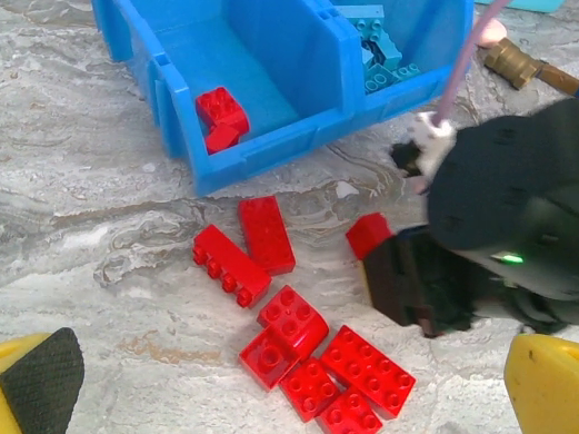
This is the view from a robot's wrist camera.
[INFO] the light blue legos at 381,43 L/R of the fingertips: right
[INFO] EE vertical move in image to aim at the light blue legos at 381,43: up
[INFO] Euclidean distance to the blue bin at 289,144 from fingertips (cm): 28
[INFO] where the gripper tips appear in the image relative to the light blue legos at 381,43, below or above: below
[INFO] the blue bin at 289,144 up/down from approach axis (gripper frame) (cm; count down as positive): 5
